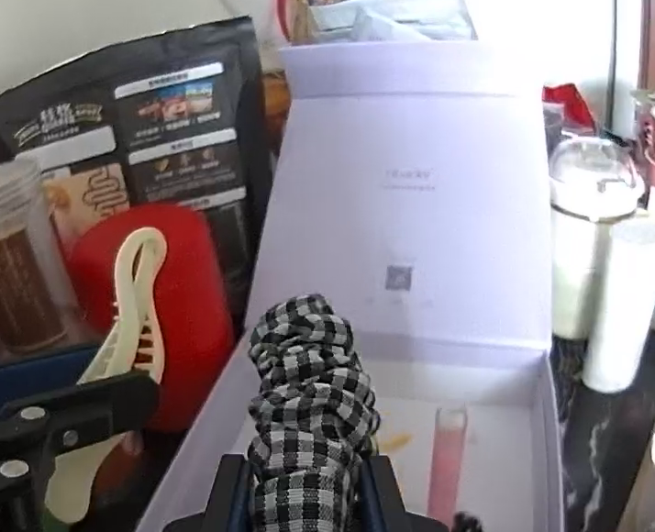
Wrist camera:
[request] I want to know how far the white cylinder located at x=616, y=312 is from the surface at x=130, y=127.
[reply] Approx. 39 centimetres.
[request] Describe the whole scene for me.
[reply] A gripper holds a piece of gathered checked fabric above an open, pale box with a few small items inside. Around the box is a cluttered dark surface, with a large black printed pouch and a plastic container on the left and pale cylindrical containers on the right.
[request] between the surface at x=130, y=127 and the black-and-white checked scrunchie located at x=309, y=431 which is further from camera
[reply] The surface at x=130, y=127.
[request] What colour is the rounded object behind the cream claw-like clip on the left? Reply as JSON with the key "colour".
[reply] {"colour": "red"}
[request] what's the real distance the black-and-white checked scrunchie located at x=309, y=431 to the surface at x=128, y=153
[reply] Approx. 37 centimetres.
[request] Say the depth of the white cylinder located at x=616, y=312.
[reply] Approx. 37 centimetres.
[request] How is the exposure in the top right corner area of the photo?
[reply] Very bright, overexposed
